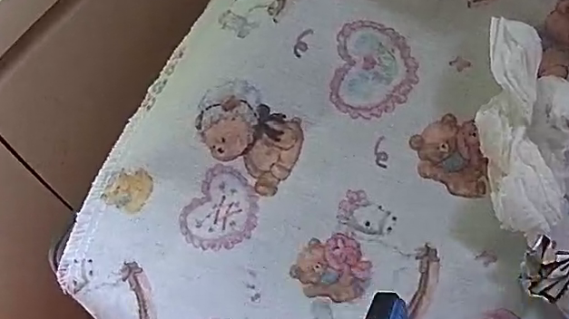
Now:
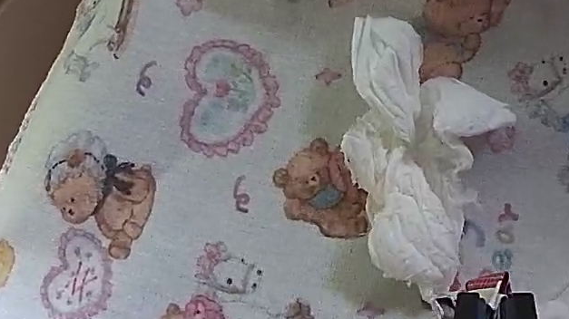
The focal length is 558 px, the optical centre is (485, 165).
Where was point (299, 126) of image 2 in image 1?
[433, 102]
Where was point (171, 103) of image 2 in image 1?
[323, 68]
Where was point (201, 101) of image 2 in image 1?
[350, 70]
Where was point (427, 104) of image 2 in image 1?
[543, 95]
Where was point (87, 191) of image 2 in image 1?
[239, 134]
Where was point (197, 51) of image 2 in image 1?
[348, 27]
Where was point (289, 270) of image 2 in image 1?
[419, 219]
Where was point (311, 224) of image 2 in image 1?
[440, 183]
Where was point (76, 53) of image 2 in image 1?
[234, 12]
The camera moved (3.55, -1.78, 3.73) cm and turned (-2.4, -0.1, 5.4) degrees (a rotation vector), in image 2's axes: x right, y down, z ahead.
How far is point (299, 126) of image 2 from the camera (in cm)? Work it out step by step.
In image 1: (433, 102)
Lens distortion: too large to triangulate
Estimated depth ≈ 16.2 cm
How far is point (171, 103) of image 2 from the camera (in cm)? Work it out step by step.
In image 1: (323, 68)
Lens distortion: too large to triangulate
Estimated depth ≈ 14.9 cm
